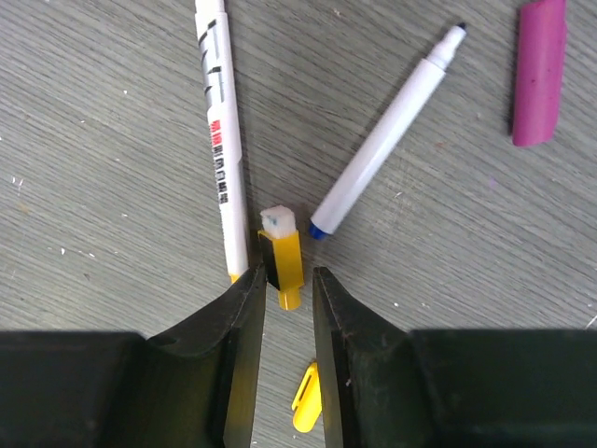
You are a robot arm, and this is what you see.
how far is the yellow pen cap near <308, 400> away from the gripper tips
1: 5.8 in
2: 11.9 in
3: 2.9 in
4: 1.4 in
3
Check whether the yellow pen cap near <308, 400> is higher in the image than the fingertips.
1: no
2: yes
1
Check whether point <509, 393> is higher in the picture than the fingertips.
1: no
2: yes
1
